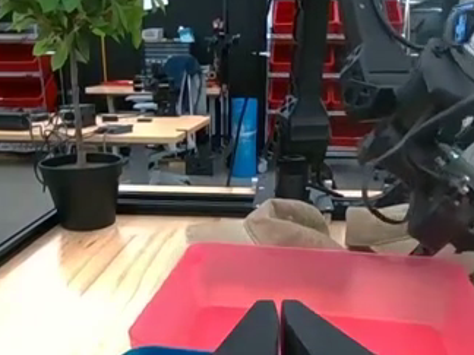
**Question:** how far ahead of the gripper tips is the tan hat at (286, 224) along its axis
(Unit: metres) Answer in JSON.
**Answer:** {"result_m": 0.429}

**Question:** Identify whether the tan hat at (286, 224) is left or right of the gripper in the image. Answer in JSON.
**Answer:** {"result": "right"}

